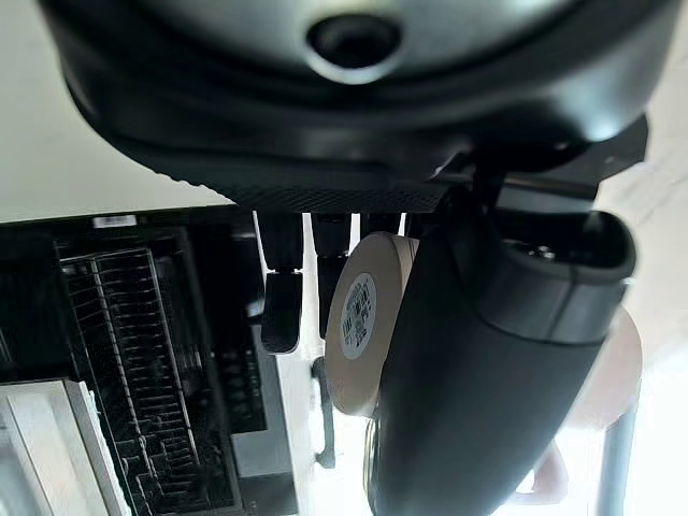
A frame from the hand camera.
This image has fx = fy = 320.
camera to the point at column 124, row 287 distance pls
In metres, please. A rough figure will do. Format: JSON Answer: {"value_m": 0.48}
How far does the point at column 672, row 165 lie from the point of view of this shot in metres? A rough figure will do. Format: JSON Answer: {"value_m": 0.72}
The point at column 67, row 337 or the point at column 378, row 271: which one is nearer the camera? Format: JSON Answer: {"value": "point at column 378, row 271"}
